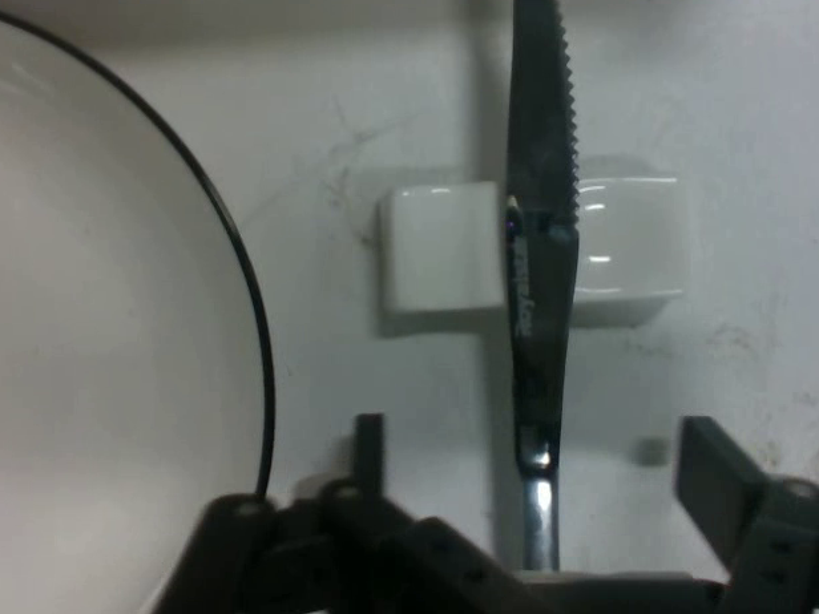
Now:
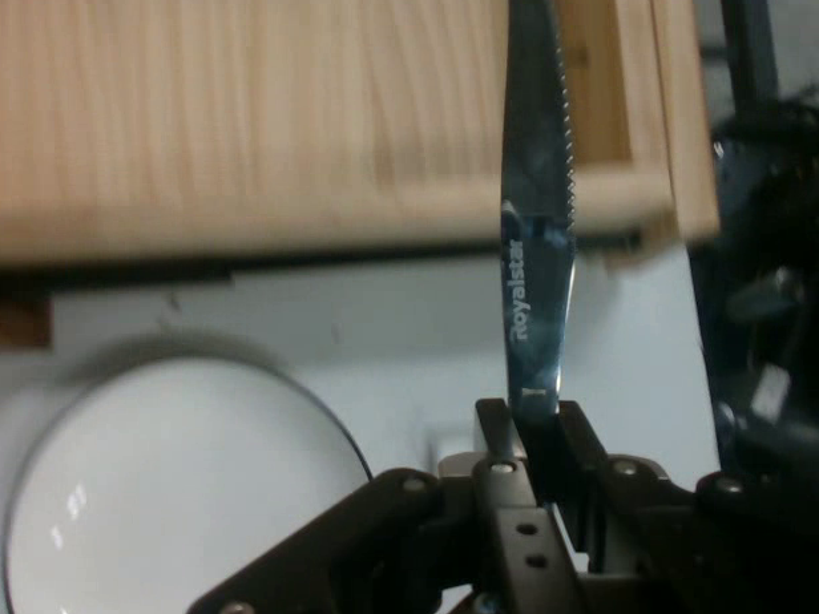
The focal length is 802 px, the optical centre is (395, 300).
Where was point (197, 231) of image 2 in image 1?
out of view
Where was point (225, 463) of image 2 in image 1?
out of view
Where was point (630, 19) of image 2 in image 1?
out of view
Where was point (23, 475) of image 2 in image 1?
out of view
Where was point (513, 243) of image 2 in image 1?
moved
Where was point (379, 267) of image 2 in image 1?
out of view
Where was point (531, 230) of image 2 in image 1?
moved
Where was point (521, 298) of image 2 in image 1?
moved
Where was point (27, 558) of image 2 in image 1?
out of view
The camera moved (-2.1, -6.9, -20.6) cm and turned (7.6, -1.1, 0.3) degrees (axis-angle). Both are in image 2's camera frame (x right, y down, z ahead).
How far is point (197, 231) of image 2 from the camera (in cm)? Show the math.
Same point in image 1: out of view, so can't triangulate
Depth ≈ 34.0 cm
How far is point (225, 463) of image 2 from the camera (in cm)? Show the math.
Same point in image 1: out of view, so can't triangulate
Depth ≈ 40.5 cm
